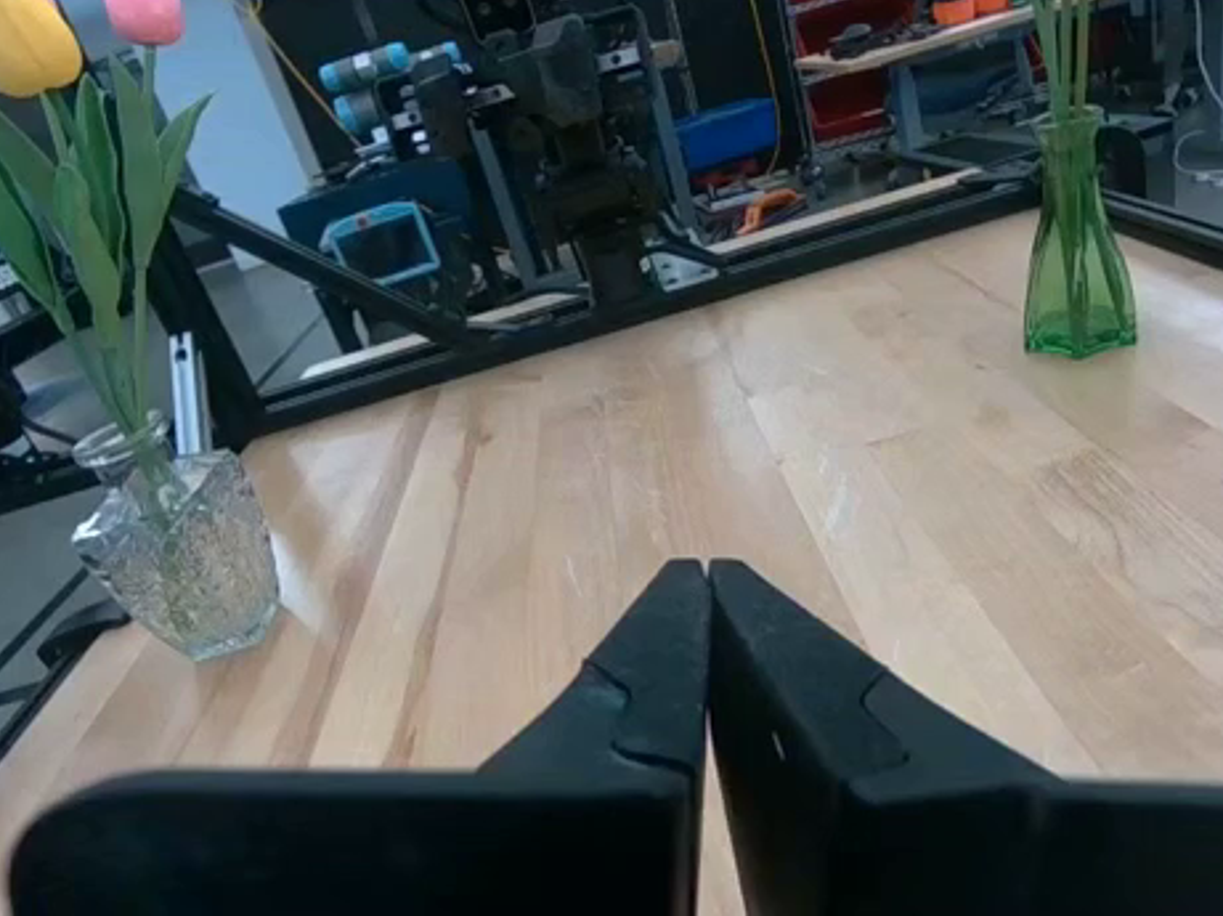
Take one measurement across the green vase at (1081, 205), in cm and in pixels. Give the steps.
True size ≈ 12.8 cm
Opposite edges: (1081, 112), (1081, 357)
Apparent size = 357 - 112 = 245 px
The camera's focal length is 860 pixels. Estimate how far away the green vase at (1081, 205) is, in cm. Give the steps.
Distance = focal length × true size / apparent size = 860 × 12.8 / 245 = 44.9 cm
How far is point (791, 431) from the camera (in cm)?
49.3
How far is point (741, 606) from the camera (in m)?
0.09
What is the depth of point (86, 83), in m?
0.38
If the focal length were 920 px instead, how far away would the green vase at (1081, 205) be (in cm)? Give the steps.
Distance = focal length × true size / apparent size = 920 × 12.8 / 245 = 48.1 cm
